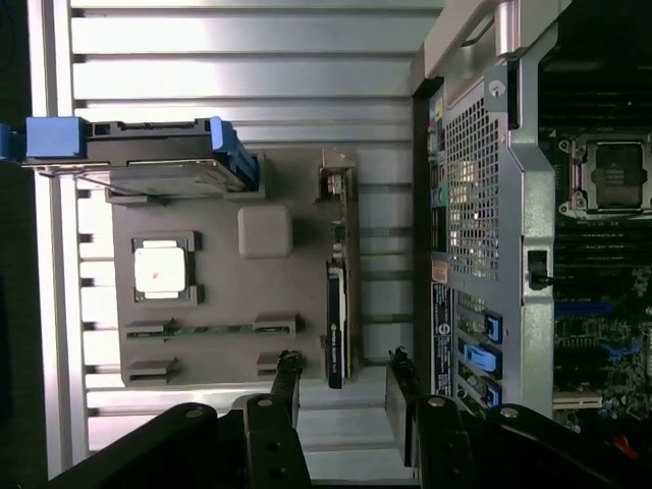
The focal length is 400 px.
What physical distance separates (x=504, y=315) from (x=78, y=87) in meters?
0.39

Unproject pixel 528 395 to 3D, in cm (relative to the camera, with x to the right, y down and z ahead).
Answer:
(10.4, 7.5, 20.3)

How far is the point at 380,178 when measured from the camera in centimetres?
36.6

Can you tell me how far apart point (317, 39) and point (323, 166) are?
0.18 meters

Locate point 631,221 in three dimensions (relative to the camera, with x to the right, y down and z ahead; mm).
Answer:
(272, -25, 353)

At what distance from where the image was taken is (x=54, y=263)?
1.172 ft

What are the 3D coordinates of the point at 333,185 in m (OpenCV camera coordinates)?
(0.006, -0.044, 0.281)

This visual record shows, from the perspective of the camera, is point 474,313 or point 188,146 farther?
point 474,313

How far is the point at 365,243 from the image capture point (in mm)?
369

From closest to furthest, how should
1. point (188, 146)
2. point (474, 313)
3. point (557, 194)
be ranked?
point (188, 146) → point (474, 313) → point (557, 194)

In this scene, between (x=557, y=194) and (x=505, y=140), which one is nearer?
(x=505, y=140)

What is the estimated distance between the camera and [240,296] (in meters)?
0.36

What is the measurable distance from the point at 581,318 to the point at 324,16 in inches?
14.03

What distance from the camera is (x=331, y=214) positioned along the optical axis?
361 mm

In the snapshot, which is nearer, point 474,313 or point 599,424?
point 474,313

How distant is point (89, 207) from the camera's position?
0.36 meters

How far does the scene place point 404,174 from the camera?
36.6cm

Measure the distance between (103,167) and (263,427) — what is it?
0.587ft

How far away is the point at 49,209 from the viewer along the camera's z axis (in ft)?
1.17

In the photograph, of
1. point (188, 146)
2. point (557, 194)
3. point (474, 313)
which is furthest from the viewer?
point (557, 194)

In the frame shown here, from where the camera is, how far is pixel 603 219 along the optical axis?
13.86 inches

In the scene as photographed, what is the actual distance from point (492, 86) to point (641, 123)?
23.7 cm

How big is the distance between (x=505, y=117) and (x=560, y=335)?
236 millimetres
